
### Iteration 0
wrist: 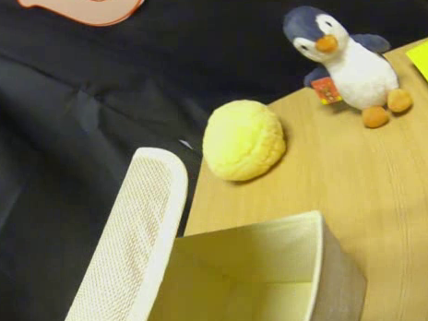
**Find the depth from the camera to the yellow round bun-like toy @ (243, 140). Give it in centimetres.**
The yellow round bun-like toy @ (243, 140) lies at roughly 52.5 centimetres from the camera.


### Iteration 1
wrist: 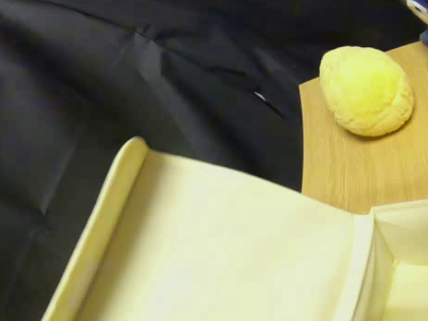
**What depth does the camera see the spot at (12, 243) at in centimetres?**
The distance between the camera and the spot at (12, 243) comes out to 43.1 centimetres.


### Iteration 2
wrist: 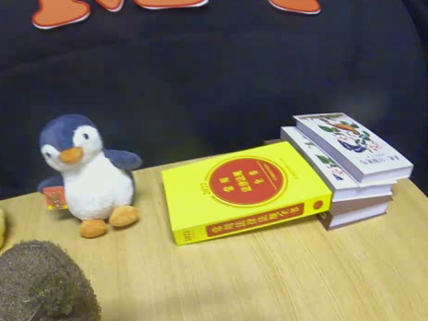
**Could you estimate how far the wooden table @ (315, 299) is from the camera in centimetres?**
Relative to the camera, the wooden table @ (315, 299) sits at a depth of 37.3 centimetres.

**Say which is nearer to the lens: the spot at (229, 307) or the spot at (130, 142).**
Between the spot at (130, 142) and the spot at (229, 307), the nearer to the camera turns out to be the spot at (229, 307).

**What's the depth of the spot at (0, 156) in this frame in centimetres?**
The distance between the lens and the spot at (0, 156) is 64.4 centimetres.


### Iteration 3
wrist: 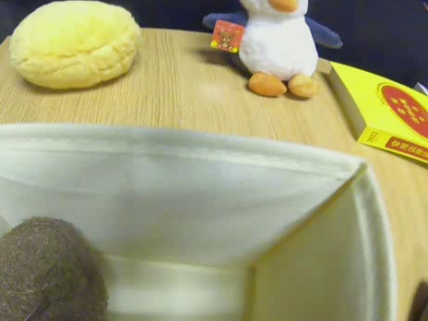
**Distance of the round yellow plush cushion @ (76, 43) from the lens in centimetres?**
Seen from the camera, the round yellow plush cushion @ (76, 43) lies at a depth of 28.9 centimetres.

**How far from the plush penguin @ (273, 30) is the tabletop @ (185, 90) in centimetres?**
The tabletop @ (185, 90) and the plush penguin @ (273, 30) sit about 16.1 centimetres from each other.

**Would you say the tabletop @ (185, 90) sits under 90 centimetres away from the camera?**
yes

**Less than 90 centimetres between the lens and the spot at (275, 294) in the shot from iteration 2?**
yes

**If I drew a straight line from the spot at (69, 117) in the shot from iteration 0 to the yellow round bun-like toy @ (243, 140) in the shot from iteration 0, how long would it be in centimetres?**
Measured point to point, the spot at (69, 117) in the shot from iteration 0 and the yellow round bun-like toy @ (243, 140) in the shot from iteration 0 are 59.0 centimetres apart.


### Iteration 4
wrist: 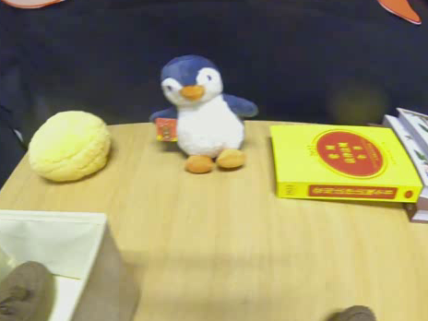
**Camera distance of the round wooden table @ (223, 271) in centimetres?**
Looking through the camera, the round wooden table @ (223, 271) is about 38.3 centimetres away.

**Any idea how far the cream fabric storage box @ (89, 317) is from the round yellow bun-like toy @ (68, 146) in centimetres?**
The vector from the cream fabric storage box @ (89, 317) to the round yellow bun-like toy @ (68, 146) has a length of 37.3 centimetres.

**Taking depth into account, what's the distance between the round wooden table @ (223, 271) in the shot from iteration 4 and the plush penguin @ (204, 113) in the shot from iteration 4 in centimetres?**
From the round wooden table @ (223, 271) in the shot from iteration 4 to the plush penguin @ (204, 113) in the shot from iteration 4 it is 28.5 centimetres.


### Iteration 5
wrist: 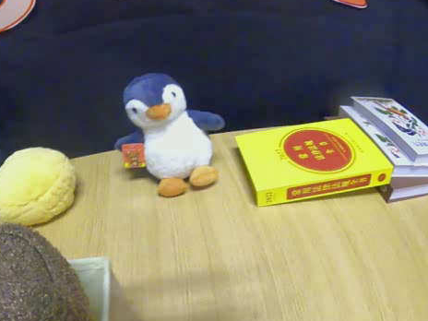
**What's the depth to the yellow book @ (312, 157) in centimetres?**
The camera sees the yellow book @ (312, 157) at a depth of 52.4 centimetres.

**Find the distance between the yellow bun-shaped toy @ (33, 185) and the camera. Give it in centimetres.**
From the lens, the yellow bun-shaped toy @ (33, 185) is about 41.7 centimetres away.

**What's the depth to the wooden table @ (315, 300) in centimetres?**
The distance between the lens and the wooden table @ (315, 300) is 35.1 centimetres.

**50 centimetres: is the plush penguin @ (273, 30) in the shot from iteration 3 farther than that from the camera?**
no

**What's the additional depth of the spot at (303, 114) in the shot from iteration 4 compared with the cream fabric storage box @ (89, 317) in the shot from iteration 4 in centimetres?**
Relative to the cream fabric storage box @ (89, 317) in the shot from iteration 4, the spot at (303, 114) in the shot from iteration 4 is further back by 52.9 centimetres.

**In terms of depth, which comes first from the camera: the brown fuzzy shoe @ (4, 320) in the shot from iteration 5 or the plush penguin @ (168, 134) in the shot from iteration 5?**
Measured from the camera, the closer of the brown fuzzy shoe @ (4, 320) in the shot from iteration 5 and the plush penguin @ (168, 134) in the shot from iteration 5 is the brown fuzzy shoe.

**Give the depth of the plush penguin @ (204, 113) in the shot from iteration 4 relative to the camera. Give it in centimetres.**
The plush penguin @ (204, 113) in the shot from iteration 4 appears at a camera distance of 51.0 centimetres.

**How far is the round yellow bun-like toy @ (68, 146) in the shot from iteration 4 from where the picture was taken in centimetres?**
The distance between the lens and the round yellow bun-like toy @ (68, 146) in the shot from iteration 4 is 48.3 centimetres.

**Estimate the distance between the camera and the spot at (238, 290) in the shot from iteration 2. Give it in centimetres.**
The spot at (238, 290) in the shot from iteration 2 lies at roughly 38.2 centimetres from the camera.

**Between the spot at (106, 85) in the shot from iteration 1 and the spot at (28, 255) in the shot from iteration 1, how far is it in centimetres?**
The segment joining the spot at (28, 255) in the shot from iteration 1 and the spot at (106, 85) in the shot from iteration 1 has a length of 49.1 centimetres.

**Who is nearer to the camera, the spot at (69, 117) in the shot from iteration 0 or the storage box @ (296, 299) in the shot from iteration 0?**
For the spot at (69, 117) in the shot from iteration 0 versus the storage box @ (296, 299) in the shot from iteration 0, closer to the camera is the storage box @ (296, 299) in the shot from iteration 0.

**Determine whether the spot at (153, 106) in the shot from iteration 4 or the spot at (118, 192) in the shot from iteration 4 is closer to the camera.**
Of the two, the spot at (153, 106) in the shot from iteration 4 and the spot at (118, 192) in the shot from iteration 4, the one nearest the camera is the spot at (118, 192) in the shot from iteration 4.

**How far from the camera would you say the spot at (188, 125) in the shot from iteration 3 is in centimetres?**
Relative to the camera, the spot at (188, 125) in the shot from iteration 3 sits at a depth of 35.4 centimetres.

